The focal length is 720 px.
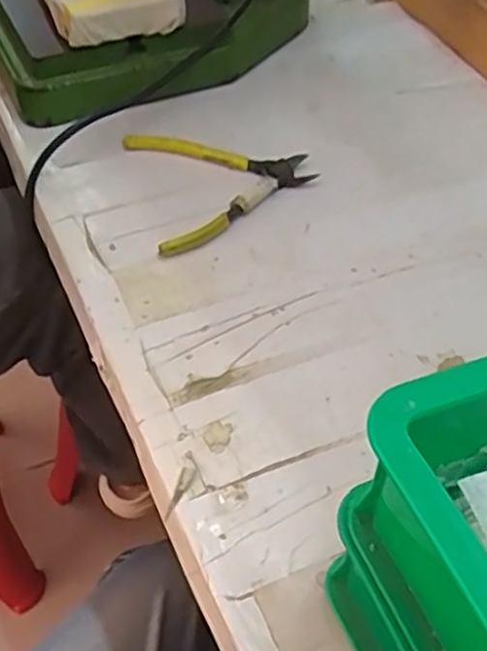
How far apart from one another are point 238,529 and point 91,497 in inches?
33.96

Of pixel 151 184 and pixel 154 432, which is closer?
pixel 154 432

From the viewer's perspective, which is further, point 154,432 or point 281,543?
point 154,432

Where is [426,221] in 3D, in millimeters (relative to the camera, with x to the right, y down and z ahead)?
(137, -78, 559)

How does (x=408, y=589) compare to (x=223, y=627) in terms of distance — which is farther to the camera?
(x=223, y=627)

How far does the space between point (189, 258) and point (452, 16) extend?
0.41 meters

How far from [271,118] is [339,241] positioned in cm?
16.5

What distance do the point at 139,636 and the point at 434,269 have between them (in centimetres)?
36.2

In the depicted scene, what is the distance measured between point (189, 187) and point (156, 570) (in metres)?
0.33

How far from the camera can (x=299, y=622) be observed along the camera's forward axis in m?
0.36

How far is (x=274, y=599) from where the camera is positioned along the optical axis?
0.36 meters

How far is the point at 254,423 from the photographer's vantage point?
1.410ft

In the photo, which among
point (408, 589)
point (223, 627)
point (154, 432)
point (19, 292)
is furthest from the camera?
point (19, 292)

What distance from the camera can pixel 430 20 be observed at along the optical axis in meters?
0.77

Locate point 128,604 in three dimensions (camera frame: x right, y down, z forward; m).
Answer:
(-0.094, 0.228, 0.577)

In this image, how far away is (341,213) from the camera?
563 mm

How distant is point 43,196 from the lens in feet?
1.89

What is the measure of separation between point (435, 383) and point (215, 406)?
0.20m

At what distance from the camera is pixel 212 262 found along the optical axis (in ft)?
1.71

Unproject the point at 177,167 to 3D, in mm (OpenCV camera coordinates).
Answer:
(-53, -125, 582)

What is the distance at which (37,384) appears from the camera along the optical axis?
4.433ft

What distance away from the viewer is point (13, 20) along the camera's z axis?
2.284ft

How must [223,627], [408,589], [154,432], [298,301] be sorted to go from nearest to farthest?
[408,589] < [223,627] < [154,432] < [298,301]
